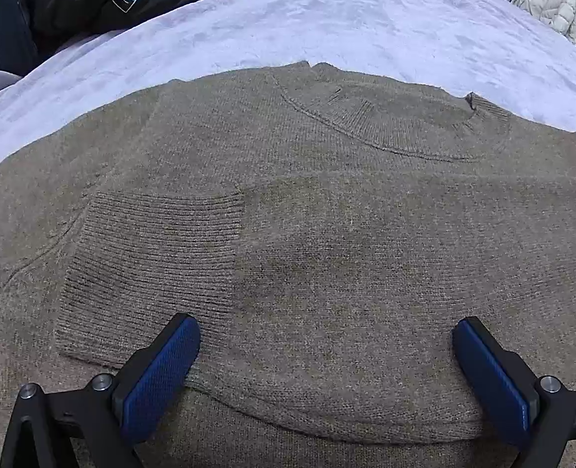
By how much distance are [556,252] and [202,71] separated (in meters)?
0.27

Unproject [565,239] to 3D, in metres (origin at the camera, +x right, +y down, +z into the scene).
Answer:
(0.144, 0.004, 0.112)

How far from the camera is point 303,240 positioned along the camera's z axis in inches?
4.61

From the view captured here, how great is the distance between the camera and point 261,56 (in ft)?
0.74

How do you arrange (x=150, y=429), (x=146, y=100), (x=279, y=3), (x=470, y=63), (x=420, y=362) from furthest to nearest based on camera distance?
(x=279, y=3) → (x=470, y=63) → (x=146, y=100) → (x=420, y=362) → (x=150, y=429)

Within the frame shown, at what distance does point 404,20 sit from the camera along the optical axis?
316mm

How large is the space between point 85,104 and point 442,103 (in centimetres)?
28.6

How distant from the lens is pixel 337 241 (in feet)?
0.38

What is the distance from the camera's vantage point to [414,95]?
18.4 centimetres

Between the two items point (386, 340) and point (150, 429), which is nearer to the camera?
point (150, 429)

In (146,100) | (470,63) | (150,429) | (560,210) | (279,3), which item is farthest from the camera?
(279,3)

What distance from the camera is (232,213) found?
126 millimetres

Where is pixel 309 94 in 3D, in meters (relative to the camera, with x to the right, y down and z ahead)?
(0.012, -0.086, 0.176)

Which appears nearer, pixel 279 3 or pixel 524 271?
pixel 524 271

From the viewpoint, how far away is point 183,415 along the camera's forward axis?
0.283 ft

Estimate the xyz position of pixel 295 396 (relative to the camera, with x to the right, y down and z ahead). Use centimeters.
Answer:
(0.1, 5.1, 8.7)

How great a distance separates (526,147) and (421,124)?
0.273 ft

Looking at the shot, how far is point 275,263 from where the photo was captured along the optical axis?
0.11 meters

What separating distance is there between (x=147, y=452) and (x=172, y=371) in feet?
0.12

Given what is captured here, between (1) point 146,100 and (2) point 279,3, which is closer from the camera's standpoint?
(1) point 146,100

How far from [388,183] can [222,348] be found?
9.9 cm

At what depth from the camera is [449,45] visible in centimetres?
27.1

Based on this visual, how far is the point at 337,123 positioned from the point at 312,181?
0.159 ft
